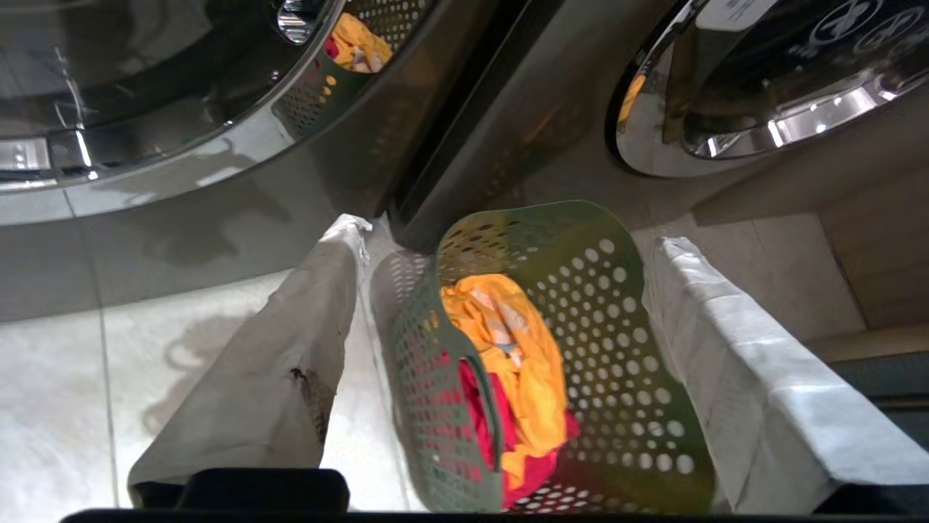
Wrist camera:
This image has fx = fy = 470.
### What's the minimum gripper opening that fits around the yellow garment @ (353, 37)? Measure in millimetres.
about 31 mm

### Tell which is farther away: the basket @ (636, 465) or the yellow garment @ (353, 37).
the basket

